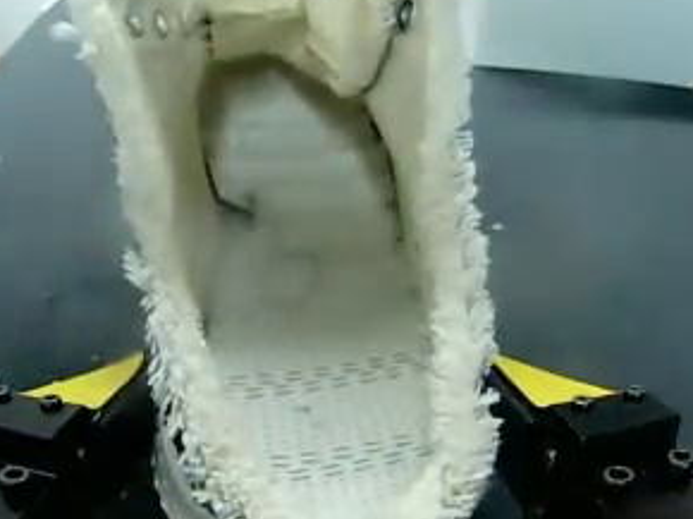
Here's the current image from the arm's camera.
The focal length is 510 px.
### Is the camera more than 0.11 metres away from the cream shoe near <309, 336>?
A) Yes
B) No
A

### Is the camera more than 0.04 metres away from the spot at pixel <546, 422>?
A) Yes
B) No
A

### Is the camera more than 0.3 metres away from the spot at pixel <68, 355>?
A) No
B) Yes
A

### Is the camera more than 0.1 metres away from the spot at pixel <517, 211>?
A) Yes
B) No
A

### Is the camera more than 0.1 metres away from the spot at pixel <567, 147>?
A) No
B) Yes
B

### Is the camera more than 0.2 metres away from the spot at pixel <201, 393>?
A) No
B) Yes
A

